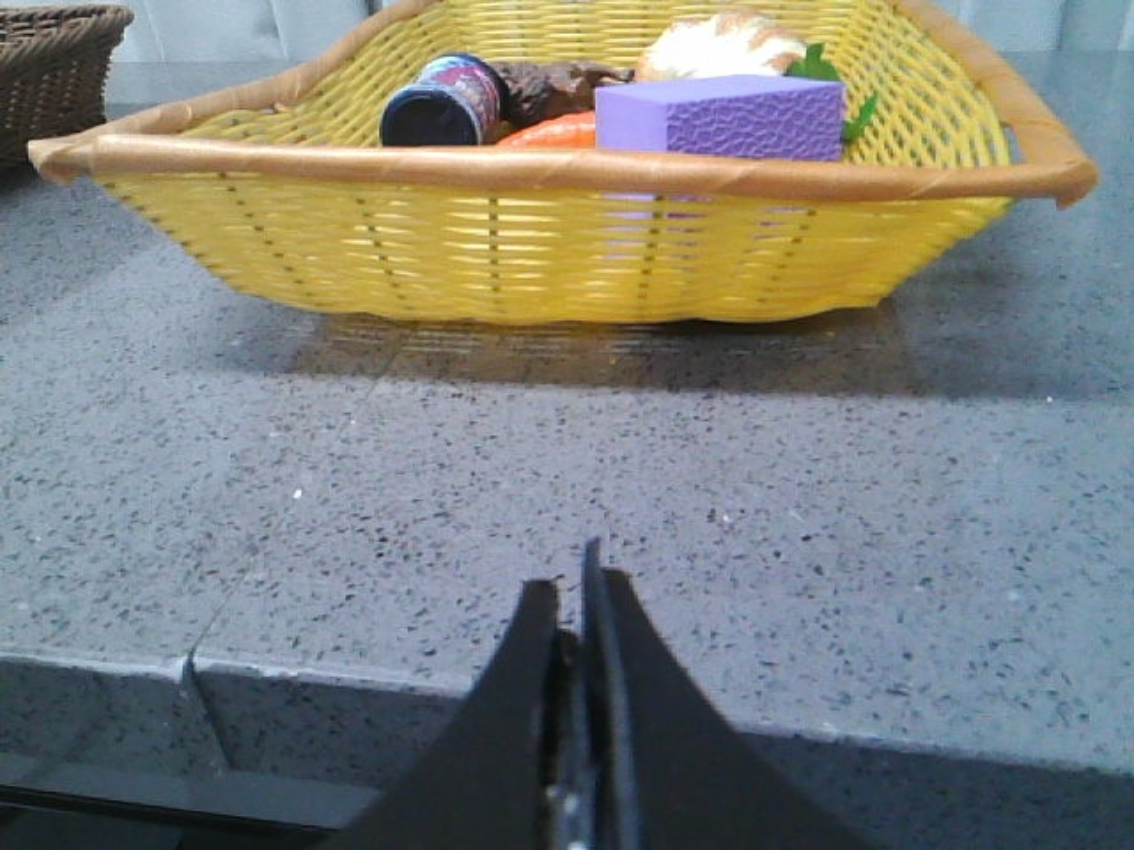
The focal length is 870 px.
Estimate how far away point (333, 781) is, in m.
0.204
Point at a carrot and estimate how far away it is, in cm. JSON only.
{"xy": [569, 131], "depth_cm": 42.5}
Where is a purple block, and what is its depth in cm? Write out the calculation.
Pixel: (727, 115)
Edges: (595, 109), (843, 120)
Span in the image = sqrt((843 - 595)^2 + (120 - 109)^2) = 248 px
Actual span ≈ 8.0 cm
Distance from the camera = focal length * actual span / span in the image = 870 * 8.0 / 248 = 28.1 cm
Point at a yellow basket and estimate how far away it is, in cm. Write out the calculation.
Pixel: (266, 176)
Edges: (34, 162), (1090, 162)
Span in the image = 1090 - 34 = 1056 px
Actual span ≈ 27.8 cm
Distance from the camera = focal length * actual span / span in the image = 870 * 27.8 / 1056 = 22.9 cm
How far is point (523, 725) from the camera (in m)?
0.079
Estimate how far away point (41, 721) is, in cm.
20.7
